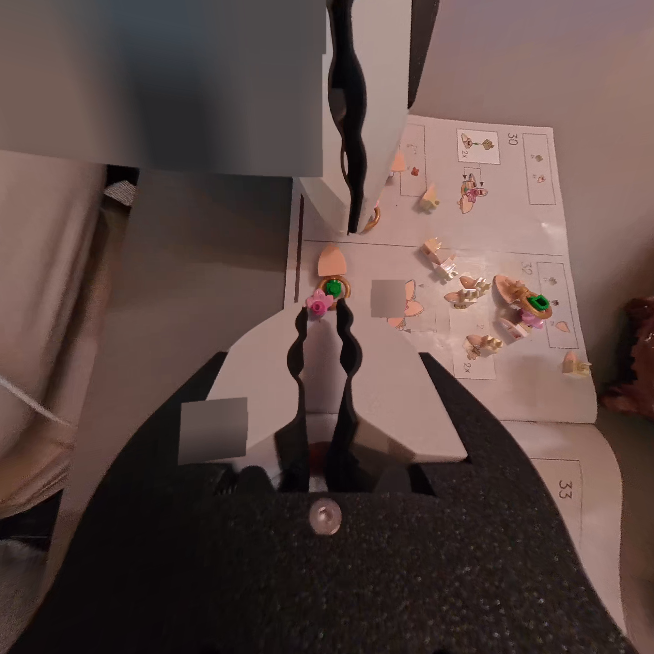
How far is the surface at x=170, y=559 from where the picture was taken? Round it. Answer: 2 inches.
Quick one: the surface at x=616, y=357 or the surface at x=90, y=518, which is farther out from the camera? Answer: The surface at x=616, y=357.
From the surface at x=616, y=357, how far is the surface at x=170, y=559? Round it. Answer: 9 inches.
What is the distance between the camera and the surface at x=186, y=355? Round it. Answer: 6 inches.
Depth estimate for the surface at x=43, y=329, please. Round it. Answer: 5 inches.
